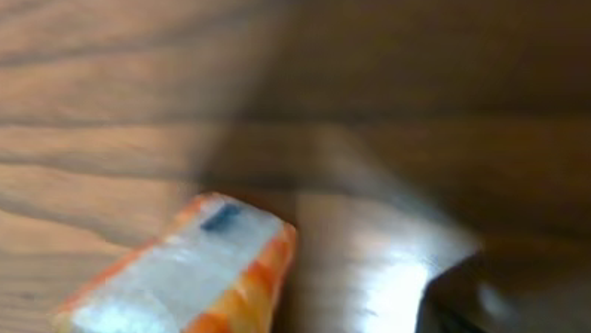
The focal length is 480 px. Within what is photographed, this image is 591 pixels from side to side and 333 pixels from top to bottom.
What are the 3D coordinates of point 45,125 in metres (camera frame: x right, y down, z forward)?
(-0.072, -0.012, 0.131)

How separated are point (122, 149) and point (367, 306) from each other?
71mm

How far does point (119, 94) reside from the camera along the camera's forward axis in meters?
0.116

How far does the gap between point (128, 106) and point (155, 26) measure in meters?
0.022

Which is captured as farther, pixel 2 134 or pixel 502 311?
pixel 2 134

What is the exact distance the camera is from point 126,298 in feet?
0.245

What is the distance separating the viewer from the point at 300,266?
0.107 m

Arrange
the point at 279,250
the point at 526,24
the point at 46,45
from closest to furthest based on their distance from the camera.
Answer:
the point at 526,24 → the point at 279,250 → the point at 46,45

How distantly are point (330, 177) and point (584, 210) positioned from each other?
4.3 cm

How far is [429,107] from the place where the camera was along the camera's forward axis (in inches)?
3.44

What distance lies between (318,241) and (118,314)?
46 millimetres

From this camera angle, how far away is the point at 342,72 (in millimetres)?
92

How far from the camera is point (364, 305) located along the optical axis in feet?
0.339

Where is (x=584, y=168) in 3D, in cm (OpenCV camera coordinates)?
(4.5, 0.0, 8.0)

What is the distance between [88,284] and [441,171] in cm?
11.0

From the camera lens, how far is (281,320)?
114 mm

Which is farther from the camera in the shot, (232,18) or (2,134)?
(2,134)

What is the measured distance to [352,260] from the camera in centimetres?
10.2

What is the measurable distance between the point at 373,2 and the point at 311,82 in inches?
0.72

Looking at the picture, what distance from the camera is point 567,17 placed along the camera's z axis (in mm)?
76

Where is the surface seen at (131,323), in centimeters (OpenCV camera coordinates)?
(-2.5, 2.4, 7.1)

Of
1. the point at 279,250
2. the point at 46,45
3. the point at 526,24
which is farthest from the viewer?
the point at 46,45
